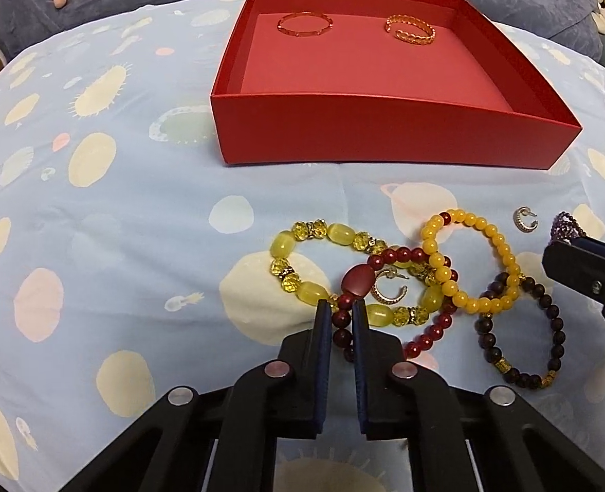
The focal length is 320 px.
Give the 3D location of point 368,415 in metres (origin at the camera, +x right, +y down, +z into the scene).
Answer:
(0.014, 0.040, 0.066)

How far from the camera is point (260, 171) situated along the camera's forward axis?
178mm

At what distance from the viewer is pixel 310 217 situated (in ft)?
0.54

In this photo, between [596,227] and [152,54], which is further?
[152,54]

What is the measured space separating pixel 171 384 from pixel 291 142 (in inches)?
5.38

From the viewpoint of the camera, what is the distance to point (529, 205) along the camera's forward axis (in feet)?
0.57

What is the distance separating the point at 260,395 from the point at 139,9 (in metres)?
0.51

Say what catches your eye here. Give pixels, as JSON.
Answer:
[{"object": "red bead bracelet", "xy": [410, 297]}]

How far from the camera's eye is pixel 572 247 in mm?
101

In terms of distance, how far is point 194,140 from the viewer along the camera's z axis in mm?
189

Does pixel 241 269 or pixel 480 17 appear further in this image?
pixel 480 17

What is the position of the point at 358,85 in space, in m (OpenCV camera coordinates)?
(0.041, -0.124, 0.220)

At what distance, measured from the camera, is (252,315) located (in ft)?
0.47

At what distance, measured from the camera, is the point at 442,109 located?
0.14m

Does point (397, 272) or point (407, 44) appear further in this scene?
point (407, 44)

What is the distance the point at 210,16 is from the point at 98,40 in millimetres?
156

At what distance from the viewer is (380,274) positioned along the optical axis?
0.15 metres

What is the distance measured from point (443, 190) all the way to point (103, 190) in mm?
213
